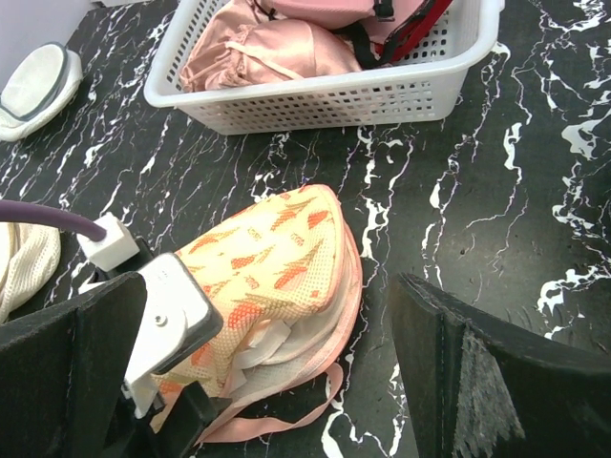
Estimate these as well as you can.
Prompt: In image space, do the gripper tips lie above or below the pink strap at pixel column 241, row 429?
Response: above

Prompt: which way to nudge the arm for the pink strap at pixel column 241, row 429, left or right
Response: left

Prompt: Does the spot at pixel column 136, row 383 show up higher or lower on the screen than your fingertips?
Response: lower

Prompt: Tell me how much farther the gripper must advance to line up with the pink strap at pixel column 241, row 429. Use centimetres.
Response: 1.3

